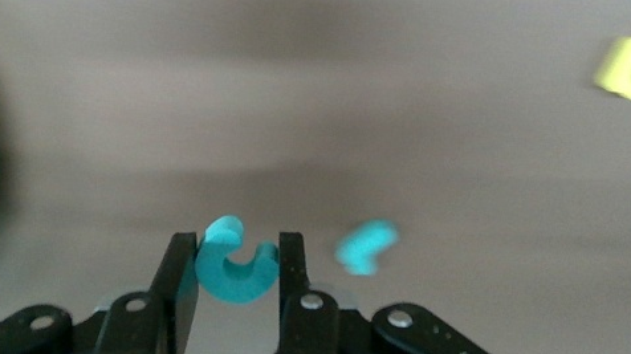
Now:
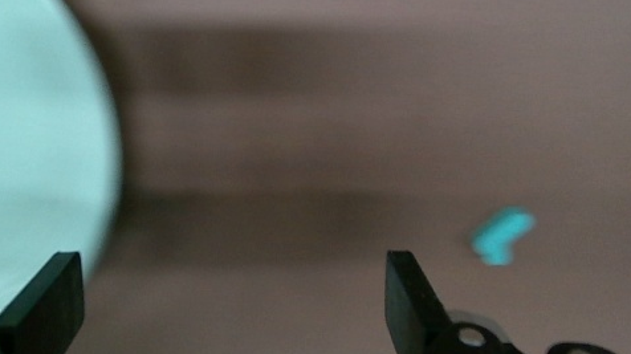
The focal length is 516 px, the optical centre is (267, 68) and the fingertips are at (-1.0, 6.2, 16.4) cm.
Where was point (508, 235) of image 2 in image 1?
[373, 247]
